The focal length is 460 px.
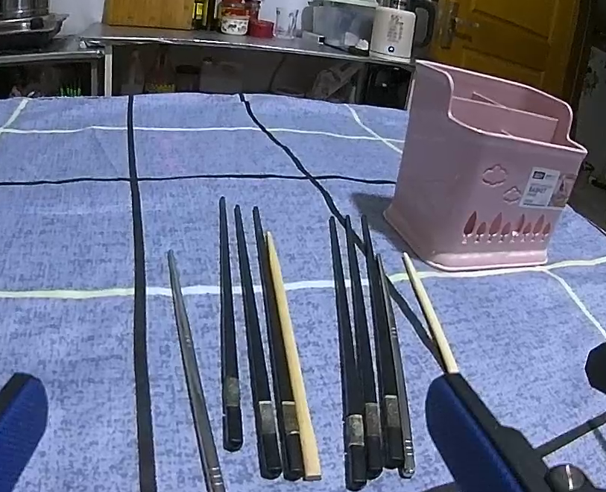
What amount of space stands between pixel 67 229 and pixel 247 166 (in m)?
0.194

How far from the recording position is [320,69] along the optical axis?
5.566ft

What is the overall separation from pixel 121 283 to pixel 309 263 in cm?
12.6

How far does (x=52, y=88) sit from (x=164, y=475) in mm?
1305

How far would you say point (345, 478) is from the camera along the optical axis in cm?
17.7

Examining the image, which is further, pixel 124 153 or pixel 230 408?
pixel 124 153

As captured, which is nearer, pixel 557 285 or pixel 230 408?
pixel 230 408

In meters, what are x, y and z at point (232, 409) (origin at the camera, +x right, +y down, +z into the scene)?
(-0.030, 0.074, 0.195)

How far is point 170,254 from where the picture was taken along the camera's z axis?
0.293m

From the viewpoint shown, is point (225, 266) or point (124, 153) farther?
point (124, 153)

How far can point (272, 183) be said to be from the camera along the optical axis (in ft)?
1.340

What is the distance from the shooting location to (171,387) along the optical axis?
7.93 inches

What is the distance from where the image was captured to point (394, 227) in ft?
1.263

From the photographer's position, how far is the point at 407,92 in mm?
1539

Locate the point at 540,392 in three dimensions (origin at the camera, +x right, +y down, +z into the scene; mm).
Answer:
(143, 84, 234)

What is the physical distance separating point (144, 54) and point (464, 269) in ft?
4.716

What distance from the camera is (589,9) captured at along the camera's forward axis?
2681 millimetres

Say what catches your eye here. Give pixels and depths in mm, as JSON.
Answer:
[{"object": "kettle", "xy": [397, 32], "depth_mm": 1362}, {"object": "blue checked tablecloth", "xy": [2, 330], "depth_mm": 202}, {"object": "lone wooden chopstick", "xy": [428, 311], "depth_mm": 283}, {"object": "pink compartment basket", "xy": [487, 196], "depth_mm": 319}]
